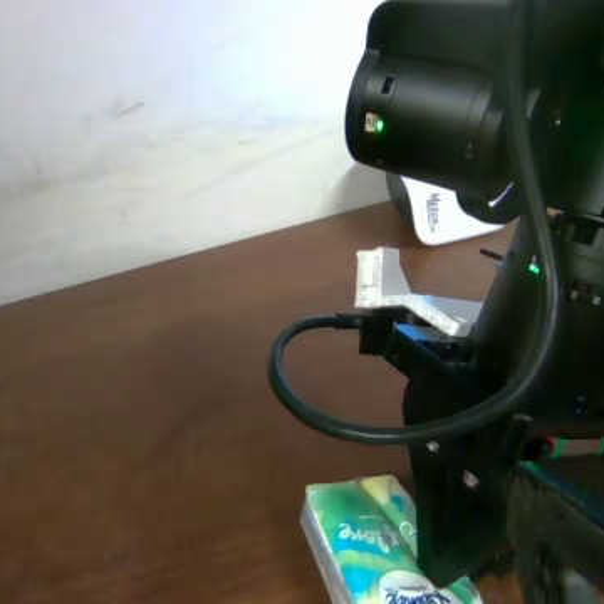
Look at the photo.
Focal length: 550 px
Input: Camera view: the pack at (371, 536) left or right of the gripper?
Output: right
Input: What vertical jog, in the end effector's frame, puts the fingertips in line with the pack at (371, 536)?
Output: 5.0 inches down
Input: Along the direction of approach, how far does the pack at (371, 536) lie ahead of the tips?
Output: around 4.0 inches
